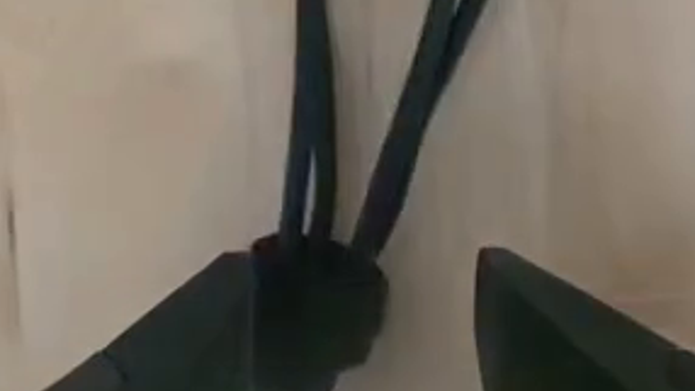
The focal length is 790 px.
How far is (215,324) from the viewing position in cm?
8.0

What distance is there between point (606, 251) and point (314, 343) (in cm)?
4.6

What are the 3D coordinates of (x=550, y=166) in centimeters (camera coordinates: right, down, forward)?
(3.0, -0.5, 12.1)

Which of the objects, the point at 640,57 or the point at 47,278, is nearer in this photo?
the point at 640,57

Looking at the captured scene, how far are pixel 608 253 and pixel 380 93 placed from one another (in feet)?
0.138

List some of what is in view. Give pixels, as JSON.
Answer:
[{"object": "looped black USB cable", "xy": [380, 71]}]

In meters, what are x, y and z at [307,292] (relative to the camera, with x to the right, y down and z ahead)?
(-0.006, 0.015, 0.121)

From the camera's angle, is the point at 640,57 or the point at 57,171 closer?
the point at 640,57

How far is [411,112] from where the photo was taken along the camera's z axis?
120mm

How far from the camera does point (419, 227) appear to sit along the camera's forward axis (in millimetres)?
126

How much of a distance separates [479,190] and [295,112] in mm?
31

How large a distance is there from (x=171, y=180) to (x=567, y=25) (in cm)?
6.9

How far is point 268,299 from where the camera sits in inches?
4.78

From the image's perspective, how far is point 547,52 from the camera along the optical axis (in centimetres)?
12.0

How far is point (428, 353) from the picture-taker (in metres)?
0.127

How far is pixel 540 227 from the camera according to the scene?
0.122m

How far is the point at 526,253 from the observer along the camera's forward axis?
0.123 metres

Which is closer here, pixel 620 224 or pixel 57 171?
pixel 620 224
